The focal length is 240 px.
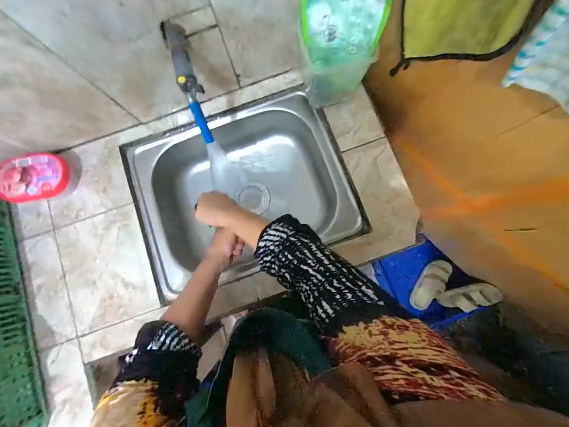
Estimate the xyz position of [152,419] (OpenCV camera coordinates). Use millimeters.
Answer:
(-151, 235, 277)

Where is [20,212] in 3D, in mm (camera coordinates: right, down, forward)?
(-588, -1, 541)

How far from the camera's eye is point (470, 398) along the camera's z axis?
0.160 m

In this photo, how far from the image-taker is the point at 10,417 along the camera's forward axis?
1.519 ft

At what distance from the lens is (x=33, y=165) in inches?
20.75

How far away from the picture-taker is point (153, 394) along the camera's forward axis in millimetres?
310

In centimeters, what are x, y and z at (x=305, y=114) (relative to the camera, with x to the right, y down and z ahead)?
(5.1, -24.5, 60.0)

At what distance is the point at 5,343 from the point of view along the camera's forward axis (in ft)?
1.596

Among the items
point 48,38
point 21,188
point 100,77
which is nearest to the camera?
point 48,38

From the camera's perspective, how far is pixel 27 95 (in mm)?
429

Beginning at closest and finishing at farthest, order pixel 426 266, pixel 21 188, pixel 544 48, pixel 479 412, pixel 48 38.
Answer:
pixel 479 412 < pixel 544 48 < pixel 48 38 < pixel 21 188 < pixel 426 266

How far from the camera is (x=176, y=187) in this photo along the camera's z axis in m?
0.649

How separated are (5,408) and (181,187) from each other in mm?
542

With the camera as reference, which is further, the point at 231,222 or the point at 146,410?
the point at 231,222

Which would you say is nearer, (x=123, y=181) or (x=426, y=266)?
(x=123, y=181)

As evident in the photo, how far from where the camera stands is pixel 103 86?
462 millimetres

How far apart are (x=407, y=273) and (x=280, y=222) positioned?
3.384 feet

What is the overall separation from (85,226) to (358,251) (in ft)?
2.047

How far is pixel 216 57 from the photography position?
0.488 metres

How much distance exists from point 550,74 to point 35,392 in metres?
1.012

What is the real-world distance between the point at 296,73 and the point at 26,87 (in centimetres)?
51.4

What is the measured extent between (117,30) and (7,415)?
72.1 centimetres

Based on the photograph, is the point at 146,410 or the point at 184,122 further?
the point at 184,122
